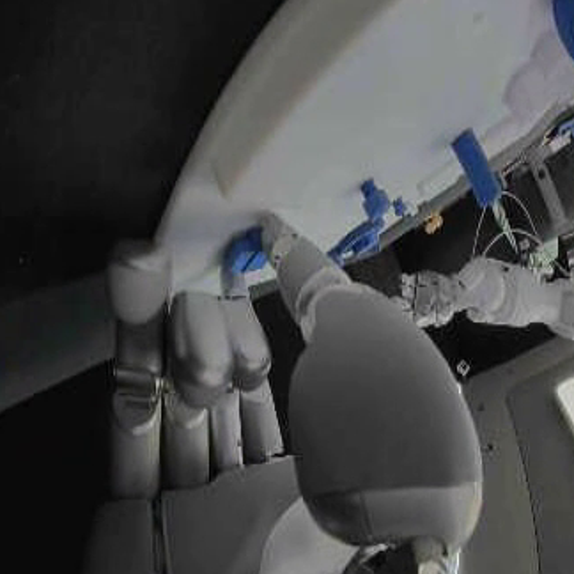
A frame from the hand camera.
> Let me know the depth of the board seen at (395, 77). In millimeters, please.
51 millimeters
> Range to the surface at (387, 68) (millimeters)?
47 millimeters
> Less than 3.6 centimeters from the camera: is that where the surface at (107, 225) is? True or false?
false
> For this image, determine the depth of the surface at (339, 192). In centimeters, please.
11.1 centimeters
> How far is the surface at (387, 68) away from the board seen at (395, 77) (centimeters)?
0.6 centimeters
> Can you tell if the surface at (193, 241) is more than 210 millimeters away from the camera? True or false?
false
